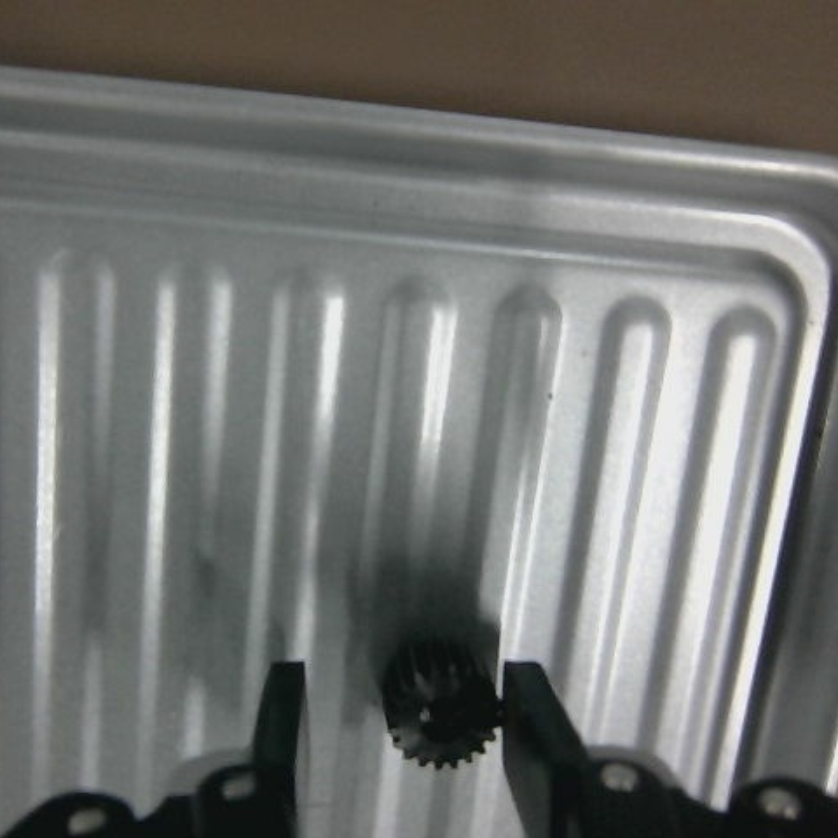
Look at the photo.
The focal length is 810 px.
Q: Does the gear measure more than 41 millimeters in width?
A: No
B: Yes
A: A
Q: State which way the ribbed metal tray at <187, 388> must move sideways for it to be horizontally centred in the photo.
A: left
B: right
A: B
Q: In the frame, which way do you look from the gear to find the ribbed metal tray at <187, 388>: down or up?
A: up
B: down
A: A
Q: To get the gear over to the ribbed metal tray at <187, 388>, would it have to go right or left in the image?
A: right
B: left
A: B
